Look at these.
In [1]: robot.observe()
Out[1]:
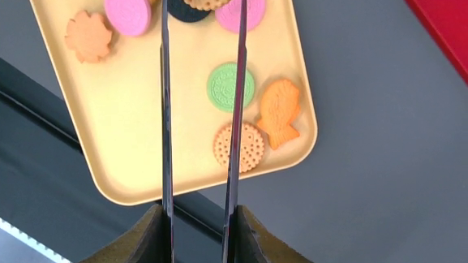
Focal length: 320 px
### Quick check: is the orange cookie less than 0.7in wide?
no

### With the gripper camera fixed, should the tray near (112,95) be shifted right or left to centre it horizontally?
right

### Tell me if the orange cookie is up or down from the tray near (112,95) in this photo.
up

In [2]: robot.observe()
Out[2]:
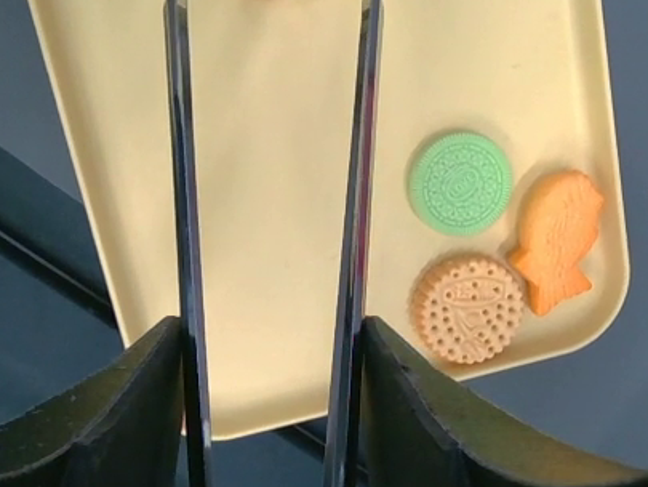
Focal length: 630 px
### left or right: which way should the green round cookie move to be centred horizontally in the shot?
left

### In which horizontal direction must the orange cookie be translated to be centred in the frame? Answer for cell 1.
right

